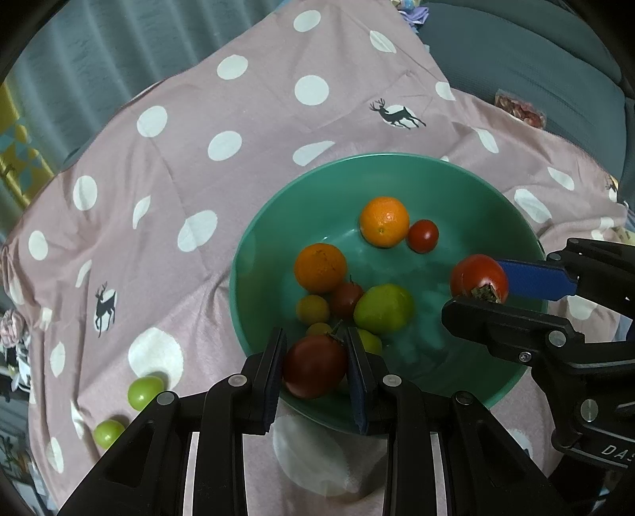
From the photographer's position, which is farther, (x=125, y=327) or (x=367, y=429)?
(x=125, y=327)

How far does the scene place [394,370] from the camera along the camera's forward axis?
0.541 feet

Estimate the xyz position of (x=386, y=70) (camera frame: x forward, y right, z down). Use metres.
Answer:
(0.346, 0.141, -0.397)

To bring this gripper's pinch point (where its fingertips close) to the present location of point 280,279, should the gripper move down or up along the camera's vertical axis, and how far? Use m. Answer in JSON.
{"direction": "up", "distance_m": 0.028}

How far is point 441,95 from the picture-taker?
1.225 ft

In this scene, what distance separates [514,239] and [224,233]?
11.77 inches

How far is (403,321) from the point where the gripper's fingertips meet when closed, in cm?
6.9

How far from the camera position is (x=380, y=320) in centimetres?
15.9

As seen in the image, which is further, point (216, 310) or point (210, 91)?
point (210, 91)

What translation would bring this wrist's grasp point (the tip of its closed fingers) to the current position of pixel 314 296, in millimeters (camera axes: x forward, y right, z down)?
(64, -1, -15)

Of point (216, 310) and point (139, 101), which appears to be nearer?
point (216, 310)

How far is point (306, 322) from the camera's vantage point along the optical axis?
0.621 ft

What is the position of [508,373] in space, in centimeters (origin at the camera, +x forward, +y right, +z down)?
(8.5, 9.5, 5.0)

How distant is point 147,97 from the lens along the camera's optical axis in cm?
32.1

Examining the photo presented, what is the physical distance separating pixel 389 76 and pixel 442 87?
139mm

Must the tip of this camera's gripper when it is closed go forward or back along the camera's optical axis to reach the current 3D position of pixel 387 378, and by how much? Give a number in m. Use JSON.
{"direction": "back", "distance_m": 0.052}

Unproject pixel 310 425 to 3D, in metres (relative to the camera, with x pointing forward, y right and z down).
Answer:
(0.131, -0.003, 0.096)

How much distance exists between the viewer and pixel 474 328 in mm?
76

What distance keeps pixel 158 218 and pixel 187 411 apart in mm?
374

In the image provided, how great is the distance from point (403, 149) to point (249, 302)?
303 millimetres

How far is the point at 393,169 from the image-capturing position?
7.64 inches

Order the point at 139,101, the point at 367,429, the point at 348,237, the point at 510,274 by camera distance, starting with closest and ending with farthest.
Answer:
the point at 367,429 < the point at 510,274 < the point at 348,237 < the point at 139,101

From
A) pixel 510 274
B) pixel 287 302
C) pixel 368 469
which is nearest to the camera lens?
pixel 510 274

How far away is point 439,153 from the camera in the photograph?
0.306 metres

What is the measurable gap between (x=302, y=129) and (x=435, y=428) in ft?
1.479

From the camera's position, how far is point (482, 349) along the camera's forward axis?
13.4 centimetres

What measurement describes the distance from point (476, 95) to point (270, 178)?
496 millimetres
